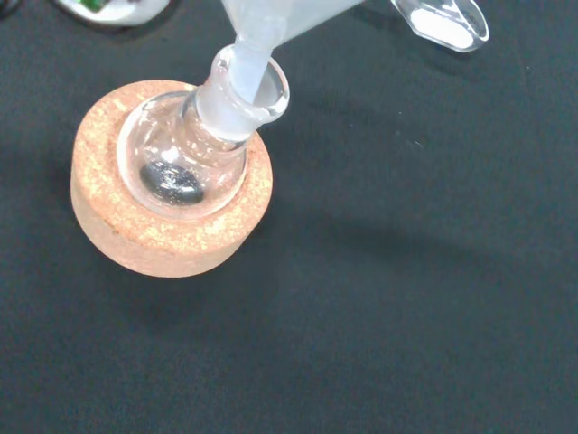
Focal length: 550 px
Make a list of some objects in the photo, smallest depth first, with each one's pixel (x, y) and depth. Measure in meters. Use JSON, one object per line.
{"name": "clear glass vial", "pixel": [181, 155], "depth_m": 0.200}
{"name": "clear glass vial", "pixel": [458, 25], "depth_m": 0.364}

